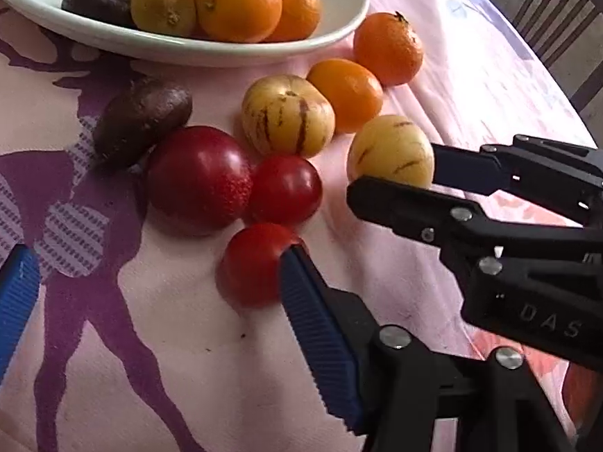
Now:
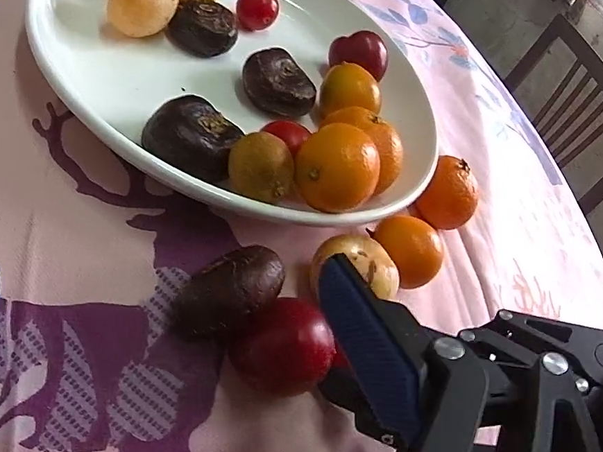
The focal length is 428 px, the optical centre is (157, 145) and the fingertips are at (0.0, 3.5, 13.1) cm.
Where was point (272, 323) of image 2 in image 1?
[180, 148]
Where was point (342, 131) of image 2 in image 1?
out of view
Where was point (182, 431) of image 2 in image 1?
[110, 268]
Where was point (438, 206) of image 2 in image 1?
[377, 56]
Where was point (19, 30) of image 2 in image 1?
out of view
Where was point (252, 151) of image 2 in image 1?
out of view
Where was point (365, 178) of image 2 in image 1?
[265, 7]
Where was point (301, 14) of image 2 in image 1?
out of view
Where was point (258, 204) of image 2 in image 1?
[159, 37]
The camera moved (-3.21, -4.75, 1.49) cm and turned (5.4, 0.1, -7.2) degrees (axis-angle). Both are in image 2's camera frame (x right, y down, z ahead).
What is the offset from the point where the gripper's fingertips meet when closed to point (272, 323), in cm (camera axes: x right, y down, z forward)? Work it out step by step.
In image 1: (180, 148)
Lens distortion: too large to triangulate
Estimated depth ≈ 12.9 cm
Right of the camera ≈ 3.8 cm
Down from the camera ≈ 5.9 cm
From the fingertips = (right, down, depth) − fingertips = (3.8, 5.9, 12.9) − (0.0, 3.5, 13.1) = (3.8, 2.4, -0.2) cm
Would the fingertips close on that exact spot? no
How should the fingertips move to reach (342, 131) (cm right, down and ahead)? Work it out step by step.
In image 1: out of view, so can't triangulate
Estimated depth ≈ 15.5 cm
Right of the camera ≈ 7.2 cm
Down from the camera ≈ -0.5 cm
From the fingertips = (right, down, depth) − fingertips = (7.2, -0.5, 15.5) − (0.0, 3.5, 13.1) = (7.2, -4.0, 2.4) cm
Would the fingertips close on that exact spot? no
